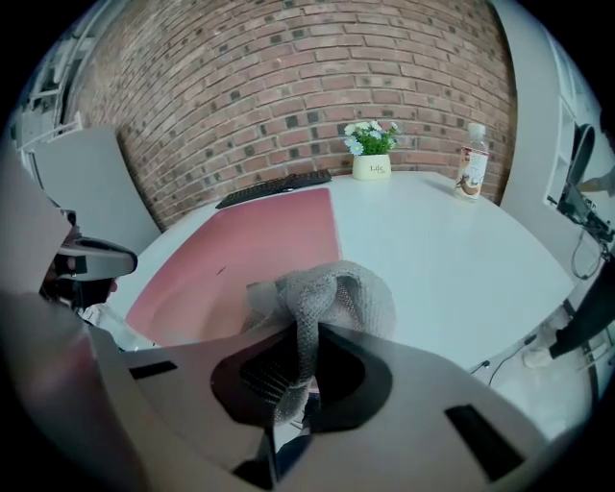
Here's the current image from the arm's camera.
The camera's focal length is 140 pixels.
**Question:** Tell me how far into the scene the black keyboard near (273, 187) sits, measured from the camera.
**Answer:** 46.1 cm.

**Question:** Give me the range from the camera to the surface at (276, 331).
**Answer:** 8.8 cm.

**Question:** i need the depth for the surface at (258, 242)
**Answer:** 24.5 cm.

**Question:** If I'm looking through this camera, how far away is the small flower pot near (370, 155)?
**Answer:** 36.8 cm.

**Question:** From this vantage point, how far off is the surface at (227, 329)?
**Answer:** 13.0 cm.

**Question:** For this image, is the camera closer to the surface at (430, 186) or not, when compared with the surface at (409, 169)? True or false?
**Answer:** True.

